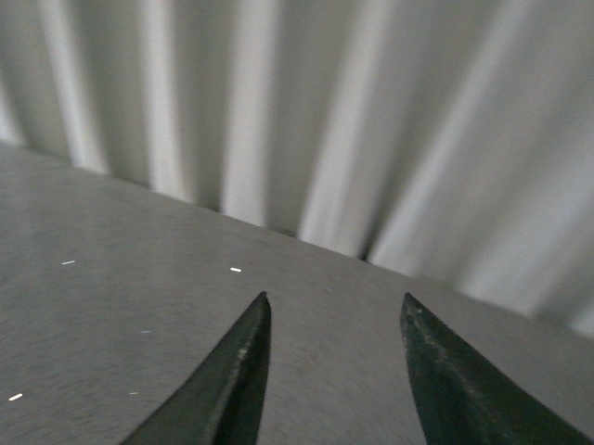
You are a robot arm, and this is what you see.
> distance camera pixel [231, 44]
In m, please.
Around 0.512 metres.
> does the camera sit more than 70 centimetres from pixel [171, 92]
No.
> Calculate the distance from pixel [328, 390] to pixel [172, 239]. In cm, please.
Around 33.2 centimetres.
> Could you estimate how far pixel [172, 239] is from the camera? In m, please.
Around 0.588 metres.
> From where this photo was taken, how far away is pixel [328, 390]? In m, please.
Around 0.423 metres.
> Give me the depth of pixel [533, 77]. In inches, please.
Around 17.0 inches.
